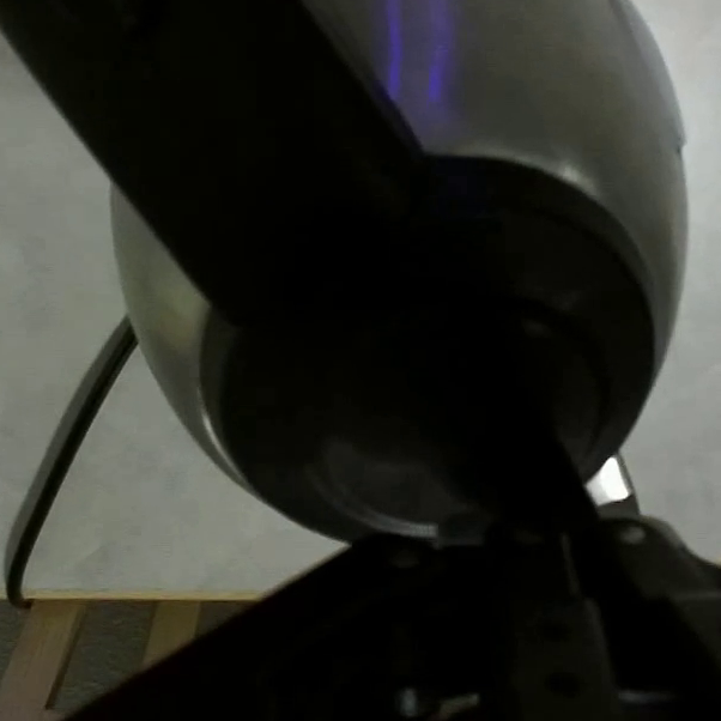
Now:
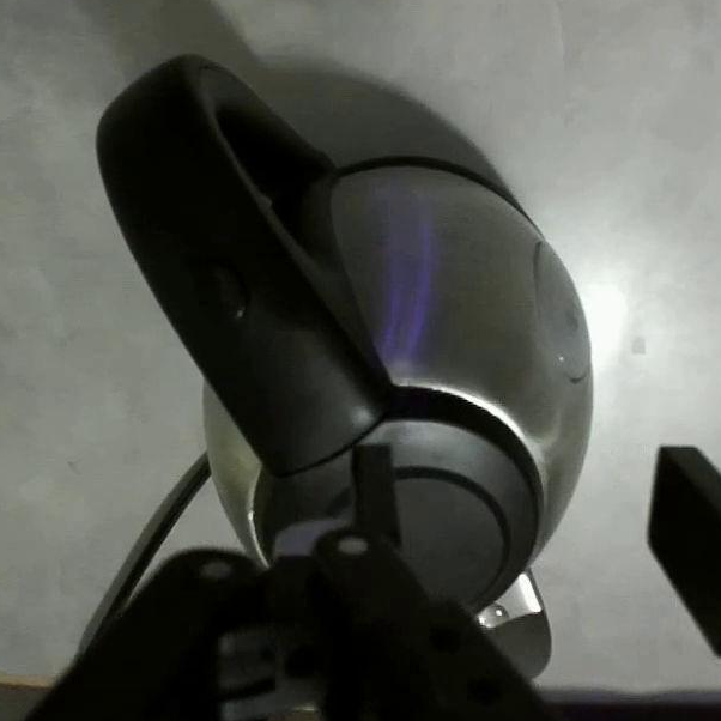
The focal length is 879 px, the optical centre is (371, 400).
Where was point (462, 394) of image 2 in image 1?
[535, 162]
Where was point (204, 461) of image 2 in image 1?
[127, 324]
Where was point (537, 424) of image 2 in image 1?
[647, 212]
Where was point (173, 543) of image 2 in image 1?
[106, 422]
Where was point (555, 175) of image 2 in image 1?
out of view
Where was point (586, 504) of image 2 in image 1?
hidden
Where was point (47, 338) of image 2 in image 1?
out of view
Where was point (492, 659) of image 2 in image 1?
on the gripper
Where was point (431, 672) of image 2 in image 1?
on the gripper
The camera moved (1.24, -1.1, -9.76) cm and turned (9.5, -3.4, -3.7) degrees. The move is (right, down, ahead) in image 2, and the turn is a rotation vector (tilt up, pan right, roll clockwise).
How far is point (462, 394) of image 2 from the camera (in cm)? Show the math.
In image 1: (535, 162)
Lens distortion: small
With the camera's turn undone = (535, 162) rotated by (-9.5, 3.4, 3.7) degrees = (594, 323)
Disparity in x = 594 - 462 = 132 px
Pixels from centre = 594 - 371 = 223 px
Depth = (focal length * move right - pixels from centre * move ahead) / disparity = (879 * 1.24 - 223 * (-9.76)) / 132 = (1089.96 - (-2176.48)) / 132 = 3266.44 / 132 = 24.7 cm
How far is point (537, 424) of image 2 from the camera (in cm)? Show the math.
In image 1: (647, 212)
Lens distortion: small
With the camera's turn undone = (647, 212) rotated by (-9.5, 3.4, 3.7) degrees = (706, 378)
Disparity in x = 706 - 537 = 169 px
Pixels from centre = 706 - 371 = 335 px
Depth = (focal length * move right - pixels from centre * move ahead) / disparity = (879 * 1.24 - 335 * (-9.76)) / 169 = (1089.96 - (-3269.6)) / 169 = 4359.56 / 169 = 25.8 cm
